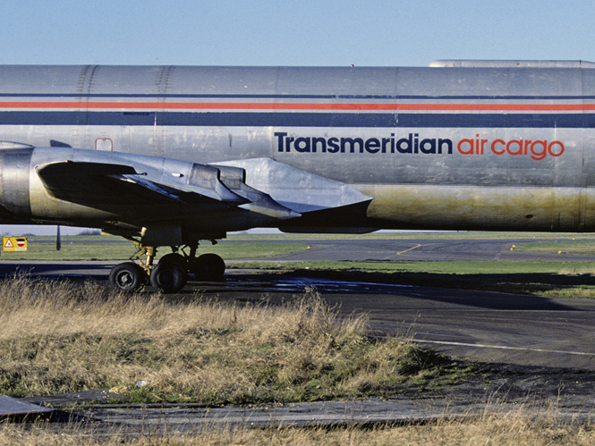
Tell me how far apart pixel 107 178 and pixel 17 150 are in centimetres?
250

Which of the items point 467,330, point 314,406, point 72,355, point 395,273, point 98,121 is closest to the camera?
point 314,406

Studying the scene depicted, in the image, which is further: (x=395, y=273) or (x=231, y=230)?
(x=395, y=273)

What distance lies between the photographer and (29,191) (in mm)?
21999

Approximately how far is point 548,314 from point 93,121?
12.1 metres

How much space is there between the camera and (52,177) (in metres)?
21.6

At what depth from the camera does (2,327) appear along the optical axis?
1558 centimetres

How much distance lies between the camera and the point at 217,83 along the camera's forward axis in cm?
2441

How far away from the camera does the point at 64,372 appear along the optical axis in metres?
12.8

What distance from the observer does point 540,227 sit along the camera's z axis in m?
24.9

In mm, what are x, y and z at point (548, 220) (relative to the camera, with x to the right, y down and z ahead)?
(6505, -84, 24649)

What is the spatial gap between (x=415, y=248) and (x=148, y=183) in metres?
59.7

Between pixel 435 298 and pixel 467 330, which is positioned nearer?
pixel 467 330

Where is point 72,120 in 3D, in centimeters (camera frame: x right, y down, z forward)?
(-589, -268, 2374)

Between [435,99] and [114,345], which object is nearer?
[114,345]

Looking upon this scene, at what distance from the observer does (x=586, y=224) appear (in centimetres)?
2488

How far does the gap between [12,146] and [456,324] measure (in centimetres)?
1173

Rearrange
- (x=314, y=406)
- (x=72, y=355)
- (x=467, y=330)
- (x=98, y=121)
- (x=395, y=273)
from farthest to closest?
(x=395, y=273) → (x=98, y=121) → (x=467, y=330) → (x=72, y=355) → (x=314, y=406)

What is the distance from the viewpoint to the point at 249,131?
23.9m

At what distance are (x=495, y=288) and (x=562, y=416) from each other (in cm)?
1751

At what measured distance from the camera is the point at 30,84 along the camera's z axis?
79.4 feet

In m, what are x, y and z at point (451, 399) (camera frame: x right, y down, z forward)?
(1.94, 2.23, 11.97)

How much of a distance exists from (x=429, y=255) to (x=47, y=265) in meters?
28.7
